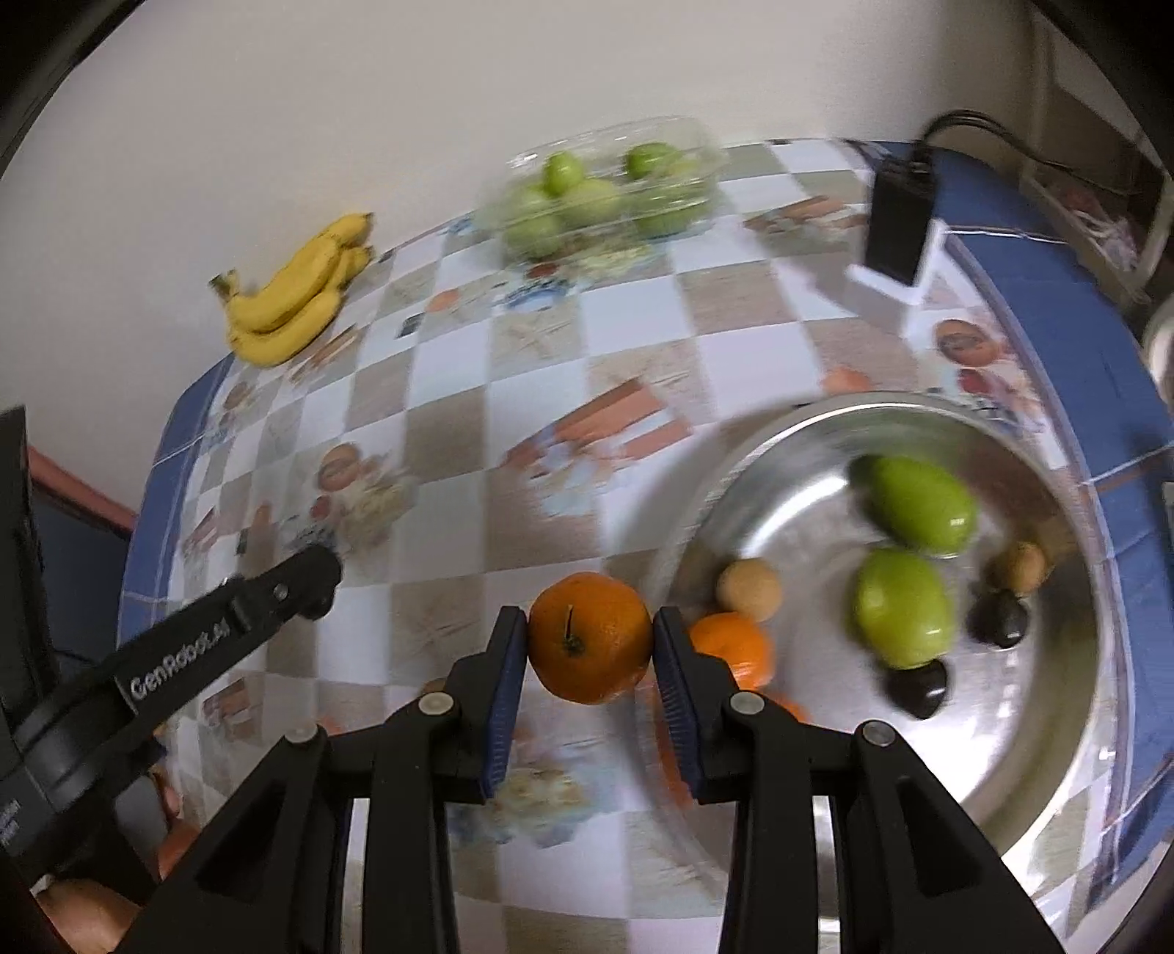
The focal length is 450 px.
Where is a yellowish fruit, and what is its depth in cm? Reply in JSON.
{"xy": [279, 346], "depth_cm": 38.4}
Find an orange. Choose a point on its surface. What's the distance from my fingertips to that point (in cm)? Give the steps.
Where the fingertips would meet: pixel (588, 629), depth ≈ 12.9 cm
Orange: pixel (588, 637), depth ≈ 11.1 cm
Ahead = object depth − fingertip depth = 11.1 − 12.9 = -1.8 cm
Right of the fingertips ≈ 0.0 cm
Down from the fingertips ≈ -0.3 cm
Straight-line distance = √(ahead² + right² + down²) = √((-1.8)² + 0.0² + (-0.3)²) = 1.8 cm
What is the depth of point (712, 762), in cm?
6.8
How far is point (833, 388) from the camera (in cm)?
21.2
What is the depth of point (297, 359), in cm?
39.8
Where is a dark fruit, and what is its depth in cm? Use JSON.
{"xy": [919, 690], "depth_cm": 13.4}
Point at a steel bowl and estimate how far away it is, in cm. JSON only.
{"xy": [797, 472], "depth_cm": 18.9}
